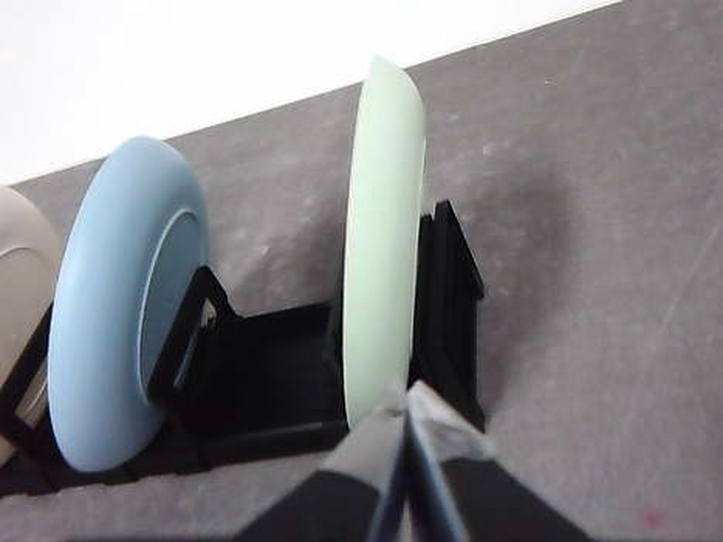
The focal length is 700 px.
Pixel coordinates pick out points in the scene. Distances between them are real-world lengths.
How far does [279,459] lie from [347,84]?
47.6 cm

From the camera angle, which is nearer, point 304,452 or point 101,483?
point 304,452

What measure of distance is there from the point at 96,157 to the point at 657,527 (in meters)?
0.783

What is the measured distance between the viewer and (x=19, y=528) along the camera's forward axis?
47.8 centimetres

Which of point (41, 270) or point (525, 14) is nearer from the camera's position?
point (41, 270)

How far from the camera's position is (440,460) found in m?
0.097

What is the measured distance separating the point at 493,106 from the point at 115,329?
40.4cm

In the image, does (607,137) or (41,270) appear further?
(607,137)

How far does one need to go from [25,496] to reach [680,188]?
1.621 ft

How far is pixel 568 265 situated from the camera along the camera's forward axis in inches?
17.70

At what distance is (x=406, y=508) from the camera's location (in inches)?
4.70

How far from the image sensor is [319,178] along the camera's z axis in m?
0.651

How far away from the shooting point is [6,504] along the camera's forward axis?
1.642 ft

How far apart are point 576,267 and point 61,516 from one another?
0.373 metres

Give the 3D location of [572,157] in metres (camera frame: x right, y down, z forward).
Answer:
(0.162, -0.088, 0.528)

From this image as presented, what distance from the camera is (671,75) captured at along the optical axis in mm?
552

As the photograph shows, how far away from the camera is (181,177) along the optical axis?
421 mm

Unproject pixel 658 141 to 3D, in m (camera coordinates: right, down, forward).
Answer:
(0.219, -0.095, 0.502)

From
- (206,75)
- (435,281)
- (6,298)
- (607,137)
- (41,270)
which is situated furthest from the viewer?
(206,75)

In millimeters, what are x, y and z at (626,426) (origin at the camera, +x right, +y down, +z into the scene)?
(137, 81, 354)

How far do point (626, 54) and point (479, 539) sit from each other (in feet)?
1.994

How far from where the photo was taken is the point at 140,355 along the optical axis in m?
0.383

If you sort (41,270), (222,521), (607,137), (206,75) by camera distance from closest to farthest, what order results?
(222,521)
(41,270)
(607,137)
(206,75)
